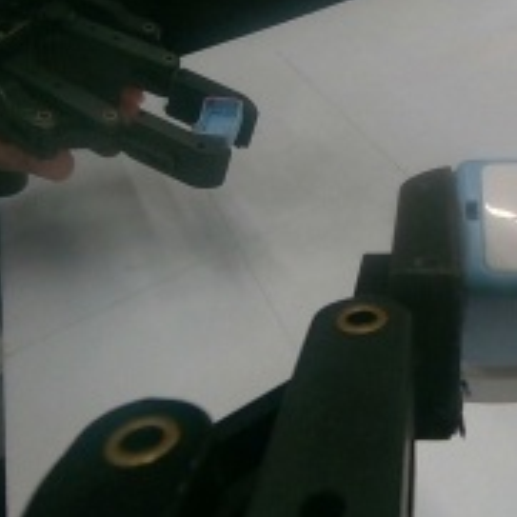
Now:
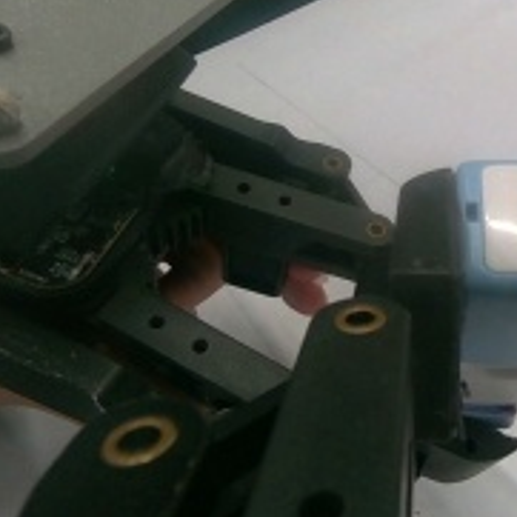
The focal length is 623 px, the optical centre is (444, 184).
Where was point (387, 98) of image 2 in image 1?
[412, 98]
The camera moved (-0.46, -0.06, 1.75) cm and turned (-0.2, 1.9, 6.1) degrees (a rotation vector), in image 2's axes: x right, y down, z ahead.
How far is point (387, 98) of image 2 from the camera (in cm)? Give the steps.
Match in image 1: (412, 98)
Lens distortion: small
Without the rotation = (412, 98) rotated by (0.2, -1.9, -6.1) degrees = (382, 101)
Shift in x = 382 − 387 = -5 px, too small to triangulate
Estimated depth ≈ 37.3 cm
